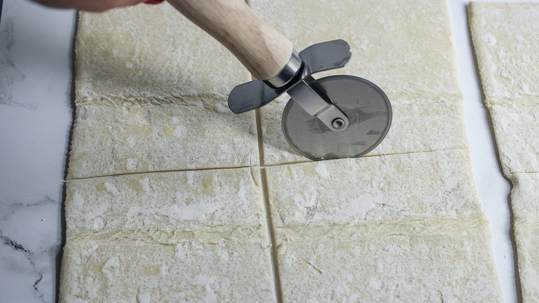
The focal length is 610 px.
Given 29 cm, is the pastry square at pixel x=373, y=191 nearer the camera than that? -> no
Are the camera and the metal ferrule at pixel x=286, y=72 less than 80 cm apart? -> yes
Quick one: the spot at pixel x=410, y=40 or the spot at pixel x=430, y=245, which is farther out from the camera? -> spot at pixel x=410, y=40
Estimate the distance from the camera to the spot at pixel x=64, y=187. Answer in centimetres. Digits only. -> 40.9
Depth of the spot at pixel x=160, y=114 from the viewer, in centimetres? Digits only. -> 41.5
Could you work out the distance between the metal ferrule at pixel x=286, y=72 and the pastry square at pixel x=373, y=191, in centimetres? Digits only. -> 11.2
